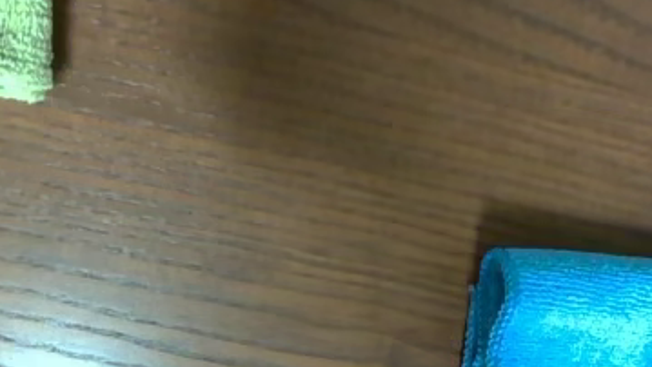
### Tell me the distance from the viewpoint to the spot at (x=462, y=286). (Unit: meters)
0.230 meters

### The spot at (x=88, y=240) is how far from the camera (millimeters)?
198 millimeters

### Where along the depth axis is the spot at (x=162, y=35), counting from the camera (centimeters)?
20.0 centimeters

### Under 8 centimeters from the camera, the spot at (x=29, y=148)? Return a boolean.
false

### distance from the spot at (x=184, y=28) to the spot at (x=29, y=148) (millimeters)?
66 millimeters

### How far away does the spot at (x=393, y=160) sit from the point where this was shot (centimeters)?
22.1 centimeters

